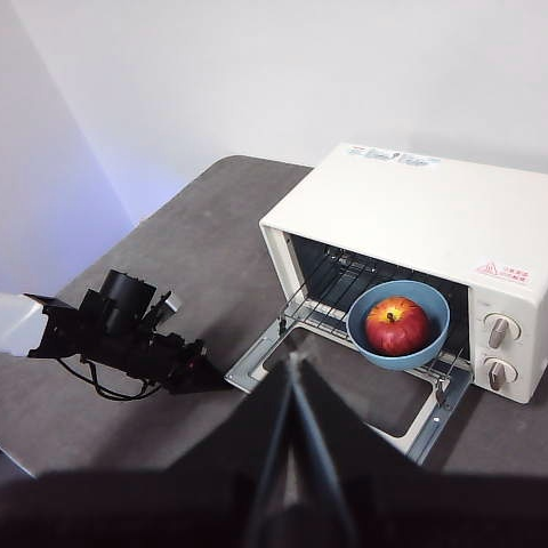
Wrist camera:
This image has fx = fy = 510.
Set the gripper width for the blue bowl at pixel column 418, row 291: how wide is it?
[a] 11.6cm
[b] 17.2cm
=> a
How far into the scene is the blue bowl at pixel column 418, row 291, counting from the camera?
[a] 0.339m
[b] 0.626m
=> b
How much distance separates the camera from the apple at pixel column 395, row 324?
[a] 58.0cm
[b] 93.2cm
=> a
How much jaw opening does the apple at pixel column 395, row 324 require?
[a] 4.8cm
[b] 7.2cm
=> b
